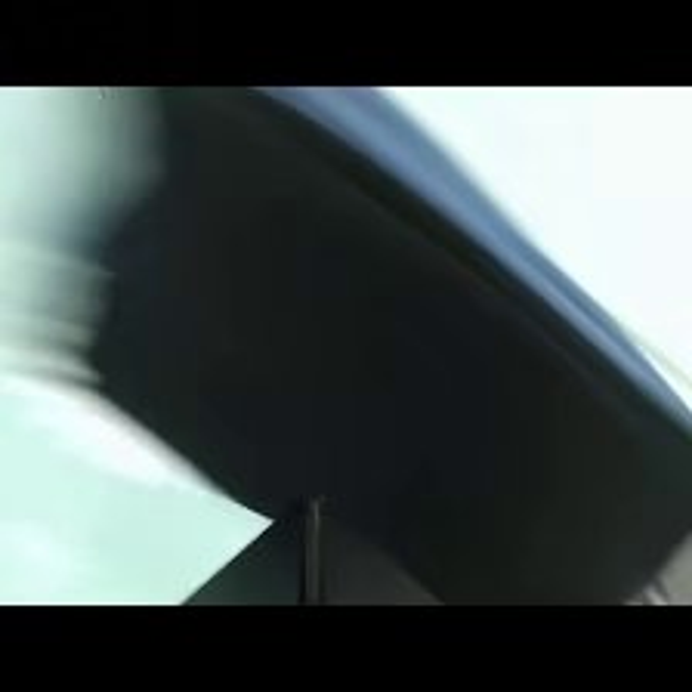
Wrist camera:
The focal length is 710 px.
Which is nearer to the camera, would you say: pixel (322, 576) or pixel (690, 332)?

pixel (322, 576)

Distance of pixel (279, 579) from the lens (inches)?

approx. 5.7 inches

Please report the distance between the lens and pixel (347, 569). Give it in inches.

approx. 5.9 inches

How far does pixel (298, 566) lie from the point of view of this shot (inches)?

approx. 6.4 inches

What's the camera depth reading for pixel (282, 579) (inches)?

approx. 5.8 inches

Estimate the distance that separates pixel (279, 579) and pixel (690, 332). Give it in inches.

approx. 12.9 inches

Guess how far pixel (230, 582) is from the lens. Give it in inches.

approx. 5.6 inches

